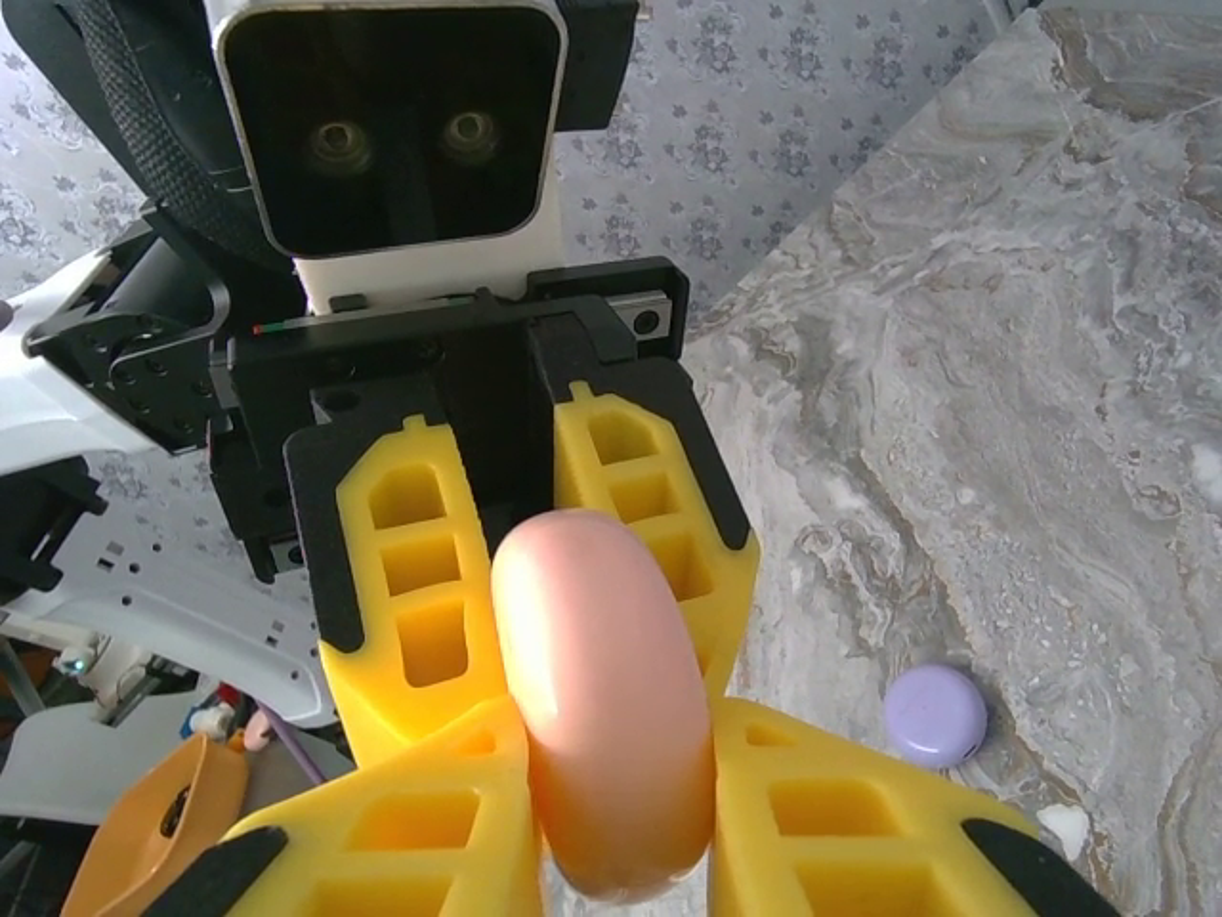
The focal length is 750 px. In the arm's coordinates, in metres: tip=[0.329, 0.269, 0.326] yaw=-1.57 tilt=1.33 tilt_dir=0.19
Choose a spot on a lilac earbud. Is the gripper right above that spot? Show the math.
Lilac earbud: pixel (936, 711)
Spot straight below the gripper: (622, 741)
Offset right in the image ≈ -0.032 m (measured parallel to the ground, though from here the point appears right of the landing spot)
Offset up in the image ≈ 0.132 m
Image right, in the arm's axes = (cos(yaw), sin(yaw)) = (cos(-1.57), sin(-1.57)) = (0.001, -1.000)
Image up, in the arm's axes = (-sin(yaw), cos(yaw)) = (1.000, 0.001)
Move = offset right * image right + offset up * image up = -0.032 * (0.001, -1.000) + 0.132 * (1.000, 0.001) = (0.132, 0.032) m
New position = tip + move = (0.329, 0.269) + (0.132, 0.032) = (0.461, 0.301) m
Distance to move = sqrt(0.132^2 + 0.032^2) = 0.136 m
Lined up (within 0.02 m)? 0.136 >= 0.02, so no
